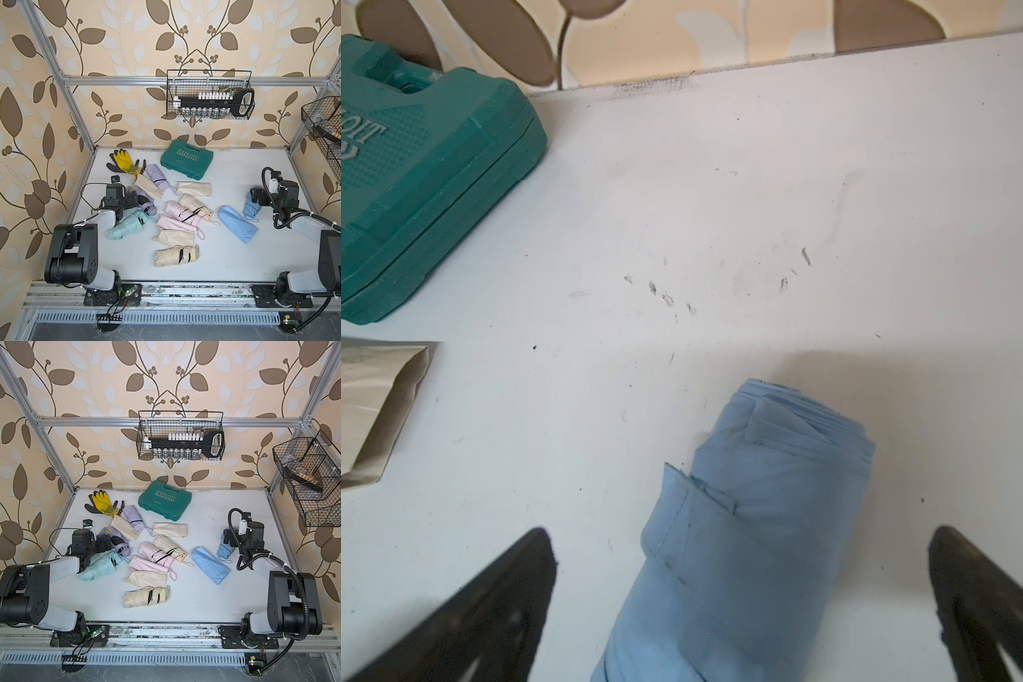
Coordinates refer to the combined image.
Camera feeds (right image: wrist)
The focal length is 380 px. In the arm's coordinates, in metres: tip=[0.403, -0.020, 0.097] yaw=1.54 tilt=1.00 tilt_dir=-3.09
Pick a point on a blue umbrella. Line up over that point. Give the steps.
Blue umbrella: pixel (761, 502)
Spot straight below the gripper: (755, 558)
Offset right in the image: about 0.002 m
Offset up in the image: about 0.017 m
Image right, in the arm's axes = (cos(yaw), sin(yaw)) = (cos(1.54), sin(1.54)) = (0.031, 1.000)
Image up, in the arm's axes = (-sin(yaw), cos(yaw)) = (-1.000, 0.031)
Move = offset right * image right + offset up * image up = 0.002 * (0.031, 1.000) + 0.017 * (-1.000, 0.031) = (-0.017, 0.003) m
Goal = tip + move = (0.403, -0.020) + (-0.017, 0.003) = (0.386, -0.017) m
Distance to move = sqrt((-0.017)^2 + 0.003^2) = 0.017 m
Lined up already (within 0.02 m)? 0.017 < 0.02, so yes
